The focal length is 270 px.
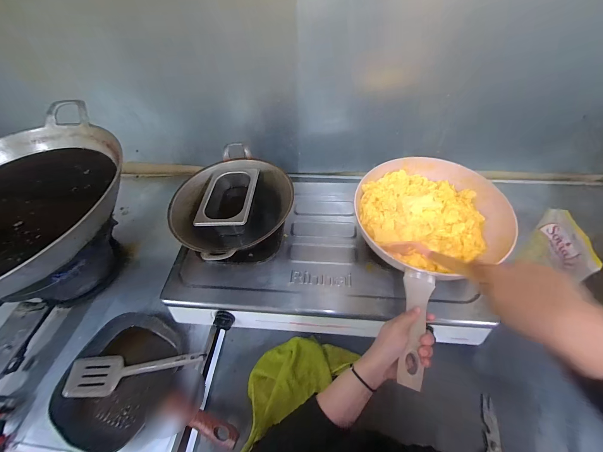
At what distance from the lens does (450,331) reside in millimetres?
586

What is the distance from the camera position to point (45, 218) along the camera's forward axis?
57.9 centimetres

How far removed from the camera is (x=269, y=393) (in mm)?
531

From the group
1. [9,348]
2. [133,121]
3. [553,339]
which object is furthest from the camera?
[133,121]

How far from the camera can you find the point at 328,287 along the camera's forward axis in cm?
57.4

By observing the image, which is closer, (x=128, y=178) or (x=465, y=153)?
(x=465, y=153)

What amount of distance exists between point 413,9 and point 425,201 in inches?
16.14

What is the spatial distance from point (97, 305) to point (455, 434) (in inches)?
33.93

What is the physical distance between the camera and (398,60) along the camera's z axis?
660 millimetres

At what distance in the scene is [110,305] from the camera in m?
0.729

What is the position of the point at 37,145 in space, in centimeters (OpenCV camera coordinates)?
(-69.7, -21.3, 71.3)

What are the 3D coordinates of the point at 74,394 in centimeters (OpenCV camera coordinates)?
(-43.6, 32.4, 51.7)

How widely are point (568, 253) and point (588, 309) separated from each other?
1.033 ft

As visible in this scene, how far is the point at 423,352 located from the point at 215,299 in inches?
16.08

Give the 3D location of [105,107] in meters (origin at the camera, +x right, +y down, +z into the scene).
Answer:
(-0.581, -0.352, 0.802)

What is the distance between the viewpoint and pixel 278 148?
876 millimetres

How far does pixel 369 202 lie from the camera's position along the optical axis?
59.1cm

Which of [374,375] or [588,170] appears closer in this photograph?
[374,375]

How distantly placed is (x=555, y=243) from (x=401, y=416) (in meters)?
0.430

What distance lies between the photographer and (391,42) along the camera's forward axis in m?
0.633

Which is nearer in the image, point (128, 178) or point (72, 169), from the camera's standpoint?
point (72, 169)

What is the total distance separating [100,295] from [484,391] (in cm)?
92.6

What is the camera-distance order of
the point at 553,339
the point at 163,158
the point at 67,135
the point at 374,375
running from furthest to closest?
the point at 163,158 > the point at 67,135 > the point at 374,375 > the point at 553,339
